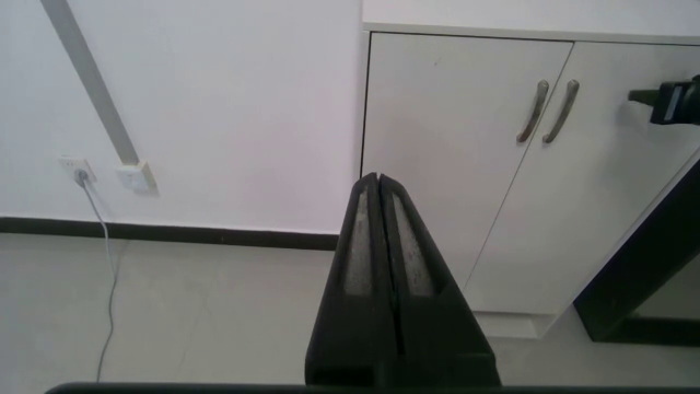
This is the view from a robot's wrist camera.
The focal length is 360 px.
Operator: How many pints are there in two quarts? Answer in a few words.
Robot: Four pints
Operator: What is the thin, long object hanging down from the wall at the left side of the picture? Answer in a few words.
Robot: A power cord
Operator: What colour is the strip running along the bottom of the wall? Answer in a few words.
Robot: Black or very dark
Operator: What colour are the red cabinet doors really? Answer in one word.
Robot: White
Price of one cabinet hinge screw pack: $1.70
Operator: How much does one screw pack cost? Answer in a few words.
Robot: $1.70
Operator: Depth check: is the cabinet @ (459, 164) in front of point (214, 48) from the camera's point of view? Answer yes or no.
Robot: Yes
